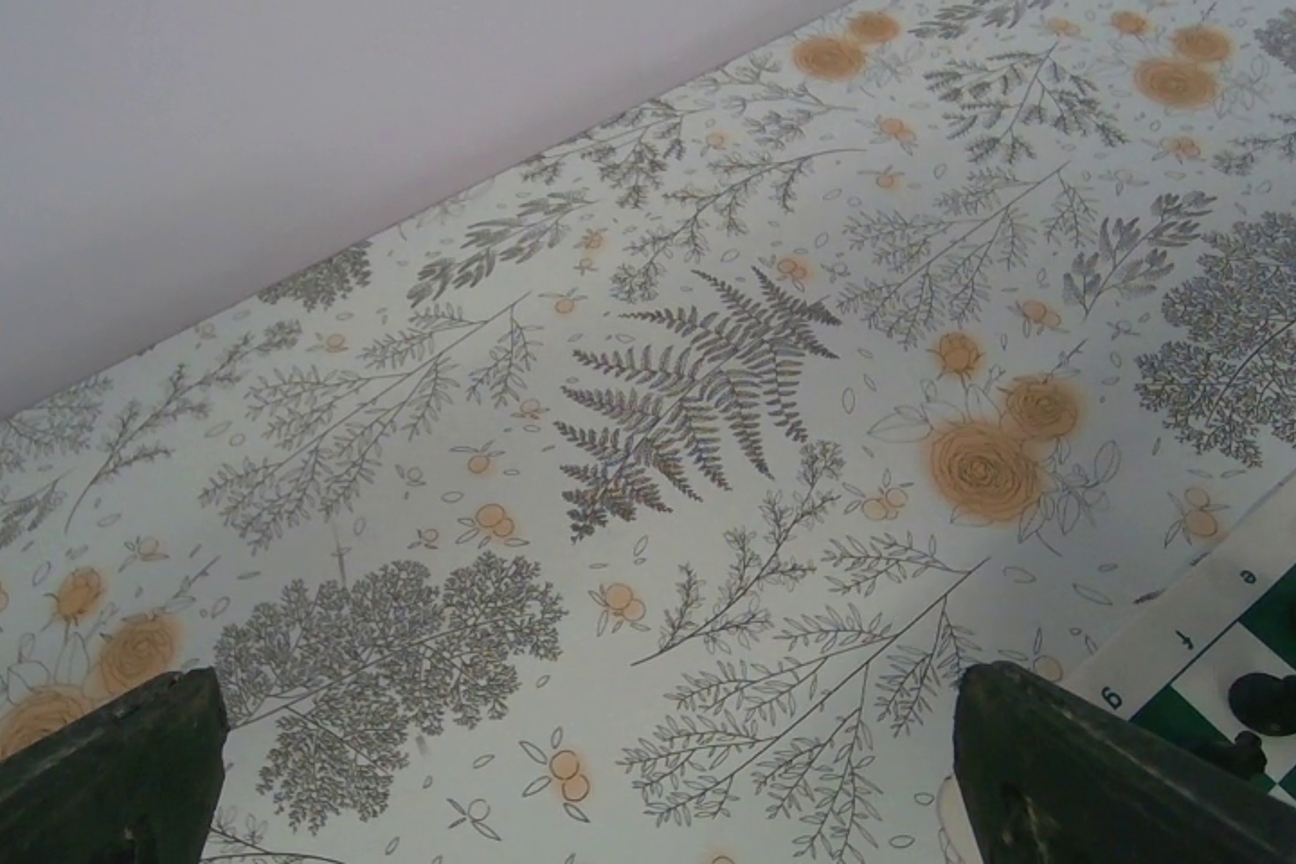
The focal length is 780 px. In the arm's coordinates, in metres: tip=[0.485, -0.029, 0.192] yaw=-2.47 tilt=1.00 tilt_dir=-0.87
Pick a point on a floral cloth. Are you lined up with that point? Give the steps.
Floral cloth: at (760, 423)
Going straight down, the gripper lands at: (616, 840)
Gap right in the image ≈ 0.064 m
Gap up in the image ≈ 0.152 m
Image right, in the arm's axes = (cos(yaw), sin(yaw)) = (cos(-2.47), sin(-2.47)) = (-0.783, -0.622)
Image up, in the arm's axes = (-sin(yaw), cos(yaw)) = (0.622, -0.783)
Move = gap right × image right + gap up × image up = 0.064 × (-0.783, -0.622) + 0.152 × (0.622, -0.783) = (0.044, -0.159) m
Goal = tip + move = (0.485, -0.029) + (0.044, -0.159) = (0.529, -0.188) m
Length of the move = √(0.044² + (-0.159)²) = 0.165 m
Lined up (within 0.02 m)? 0.165 ≥ 0.02, so no
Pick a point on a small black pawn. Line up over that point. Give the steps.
Small black pawn: at (1275, 701)
Going straight down, the gripper lands at: (616, 840)
Gap right in the image ≈ 0.213 m
Gap up in the image ≈ 0.039 m
Image right, in the arm's axes = (cos(yaw), sin(yaw)) = (cos(-2.47), sin(-2.47)) = (-0.783, -0.622)
Image up, in the arm's axes = (-sin(yaw), cos(yaw)) = (0.622, -0.783)
Move = gap right × image right + gap up × image up = 0.213 × (-0.783, -0.622) + 0.039 × (0.622, -0.783) = (-0.143, -0.163) m
Goal = tip + move = (0.485, -0.029) + (-0.143, -0.163) = (0.342, -0.192) m
Length of the move = √((-0.143)² + (-0.163)²) = 0.217 m
Lined up to begin with (within 0.02 m)? 0.217 ≥ 0.02, so no
